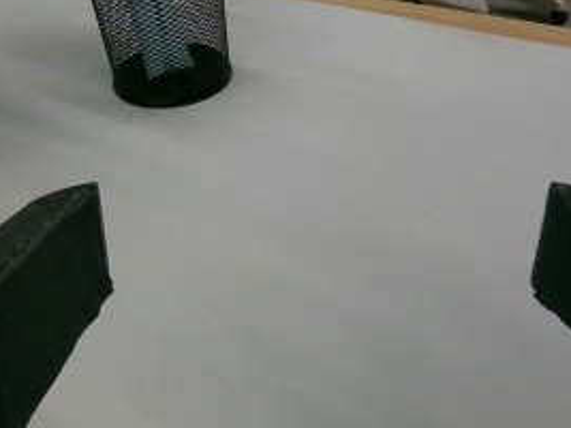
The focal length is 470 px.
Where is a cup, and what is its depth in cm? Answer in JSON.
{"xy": [157, 11], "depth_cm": 26.1}
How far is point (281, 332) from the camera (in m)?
0.17
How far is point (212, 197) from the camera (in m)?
0.23
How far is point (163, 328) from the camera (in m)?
0.17
